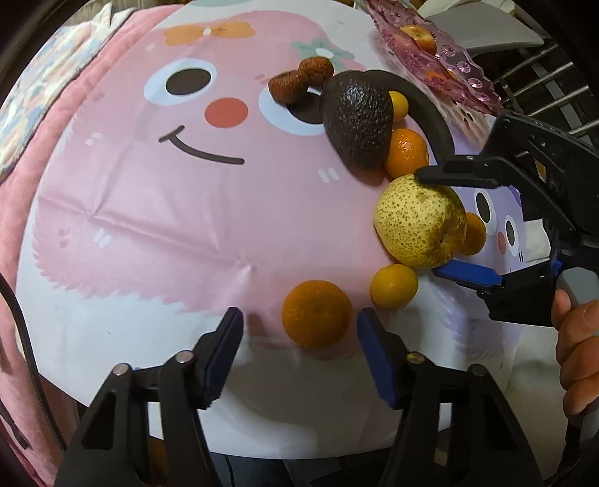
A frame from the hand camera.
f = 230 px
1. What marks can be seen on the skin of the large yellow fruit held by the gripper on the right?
Its skin is covered in small brown speckles.
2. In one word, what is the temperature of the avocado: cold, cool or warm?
I can't tell, because a photo doesn't show temperature.
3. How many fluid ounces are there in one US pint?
There are 16 US fluid ounces in one US pint.
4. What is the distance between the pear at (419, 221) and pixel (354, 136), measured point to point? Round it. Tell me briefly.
Estimated: 7 cm.
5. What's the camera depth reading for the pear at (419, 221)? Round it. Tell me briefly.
Looks like 12 cm.
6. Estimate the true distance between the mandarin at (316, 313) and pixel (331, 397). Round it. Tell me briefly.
roughly 8 cm
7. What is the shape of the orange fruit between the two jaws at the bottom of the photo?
Round, slightly flattened
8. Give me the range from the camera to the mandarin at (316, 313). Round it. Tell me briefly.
12 cm, roughly.
